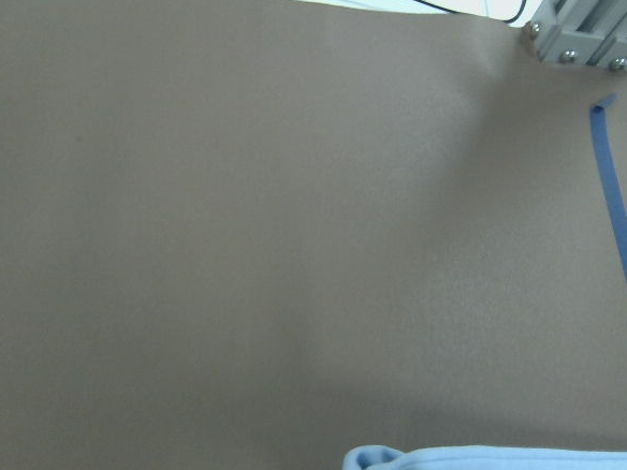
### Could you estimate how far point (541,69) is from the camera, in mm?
Approximately 306 millimeters.

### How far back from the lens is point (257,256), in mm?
Approximately 228 millimeters.

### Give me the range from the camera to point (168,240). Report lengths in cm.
Approximately 22.6 centimeters.

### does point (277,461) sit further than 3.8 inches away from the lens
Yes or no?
Yes.

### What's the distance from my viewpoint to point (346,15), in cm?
Approximately 30.6 centimeters.

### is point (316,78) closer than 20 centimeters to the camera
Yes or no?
No.

